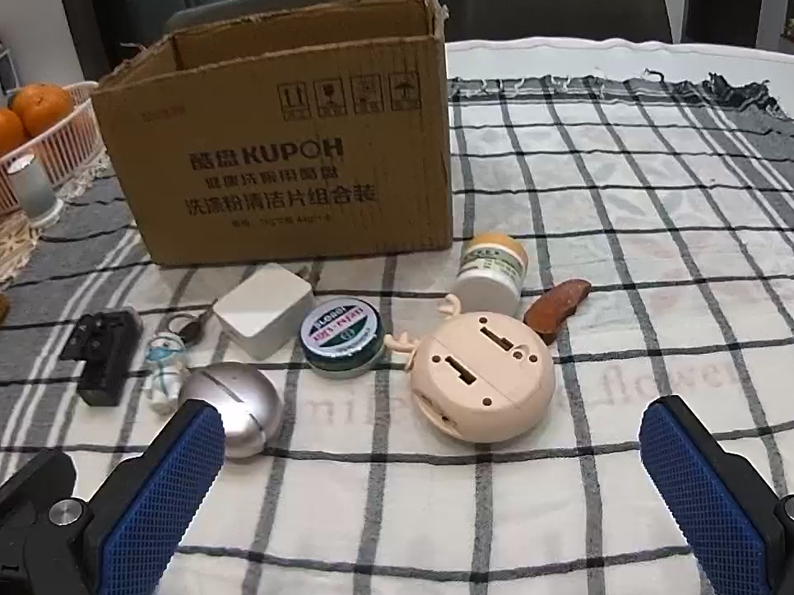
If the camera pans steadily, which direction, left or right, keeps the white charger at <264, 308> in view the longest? left
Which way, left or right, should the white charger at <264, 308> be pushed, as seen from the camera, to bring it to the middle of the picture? right
